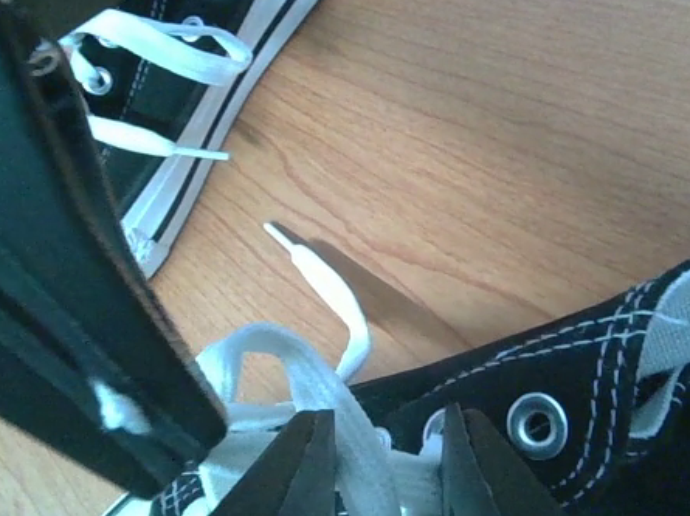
**Should the photographer's focus distance for the metal eyelet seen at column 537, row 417 be set farther or nearer compared with that for the white sole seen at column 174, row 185?
[A] farther [B] nearer**
B

**If you stuck a marker halfway between the metal eyelet and the shoe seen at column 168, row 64, which side of the marker would the metal eyelet be on, left or right?
[A] right [B] left**
A

**Passing an item from the spot of the metal eyelet to the spot of the white sole, which image direction does it move: left or right?
[A] left [B] right**
A

**Scanning this photo from bottom to top, which of the metal eyelet or the white sole do you reach last?
[A] the white sole [B] the metal eyelet**
A

**Working up from the photo's lower edge, would the white sole be met sooner than the metal eyelet?
[A] no [B] yes**
A

**If the arm jogs its gripper a bit to the left in the camera image, does that move it toward or away from the white sole?
[A] toward [B] away from**
A

